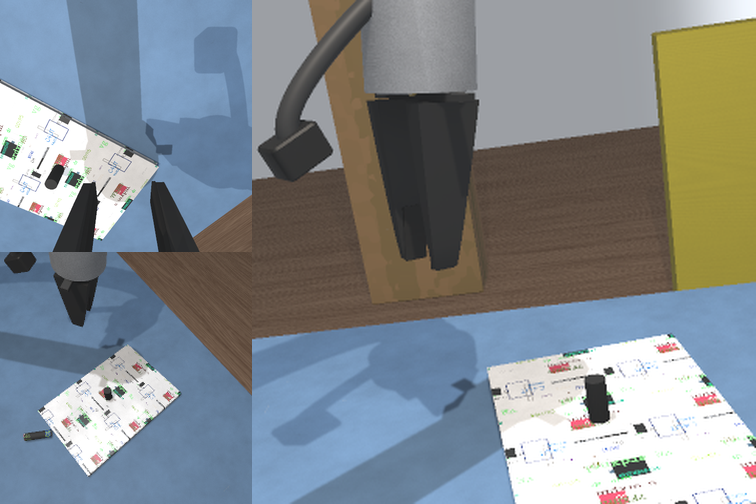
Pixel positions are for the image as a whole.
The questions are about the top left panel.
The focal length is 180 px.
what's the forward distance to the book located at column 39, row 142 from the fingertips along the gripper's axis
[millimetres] About 119 mm along the axis.
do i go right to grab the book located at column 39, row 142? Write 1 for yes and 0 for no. 0
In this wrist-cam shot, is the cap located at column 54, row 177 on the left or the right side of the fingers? Left, judging by the image.
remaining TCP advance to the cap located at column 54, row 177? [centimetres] Close to 8.8 cm.
